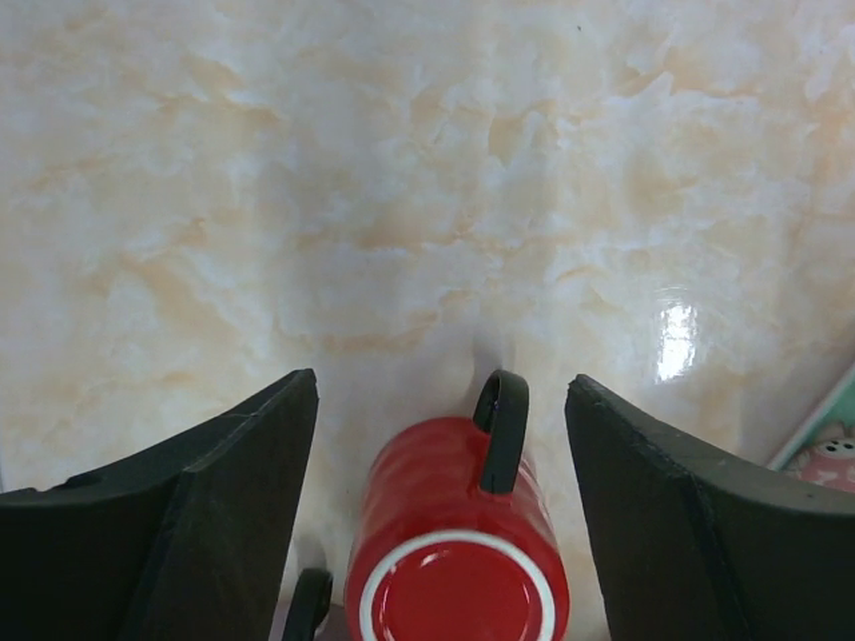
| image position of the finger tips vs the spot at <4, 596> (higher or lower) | higher |
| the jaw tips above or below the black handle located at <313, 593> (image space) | above |
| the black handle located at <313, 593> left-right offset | 5.7 cm to the left |
